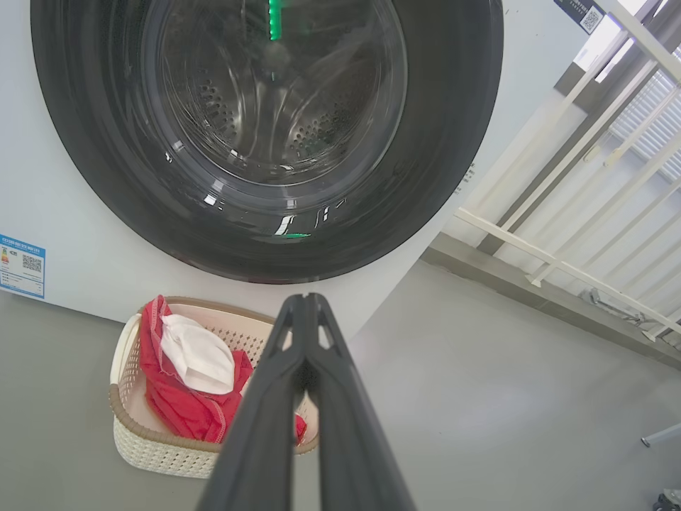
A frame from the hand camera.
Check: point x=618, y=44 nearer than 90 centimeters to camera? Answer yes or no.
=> No
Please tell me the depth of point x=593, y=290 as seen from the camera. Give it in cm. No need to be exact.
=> Roughly 186 centimeters
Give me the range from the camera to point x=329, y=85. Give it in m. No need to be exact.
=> Roughly 0.42 meters
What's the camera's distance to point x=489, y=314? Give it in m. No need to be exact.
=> Roughly 1.41 meters
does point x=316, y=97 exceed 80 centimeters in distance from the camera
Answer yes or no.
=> No
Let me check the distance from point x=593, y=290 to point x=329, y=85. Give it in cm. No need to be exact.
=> Roughly 198 centimeters
